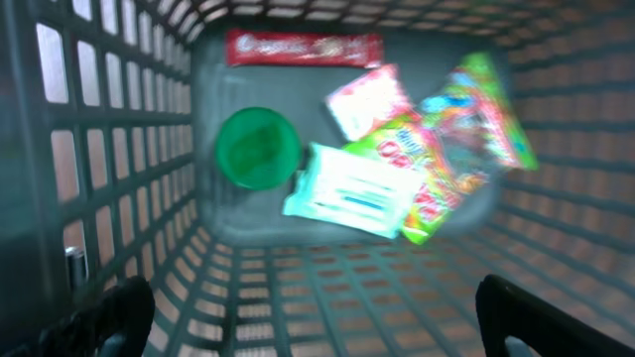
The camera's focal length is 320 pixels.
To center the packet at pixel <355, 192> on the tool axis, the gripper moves 3.9 centimetres right and 8.9 centimetres down.
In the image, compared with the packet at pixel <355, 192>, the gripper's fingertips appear lower.
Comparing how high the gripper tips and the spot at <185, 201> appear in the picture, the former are lower.
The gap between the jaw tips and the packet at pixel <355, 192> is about 24.6 centimetres.
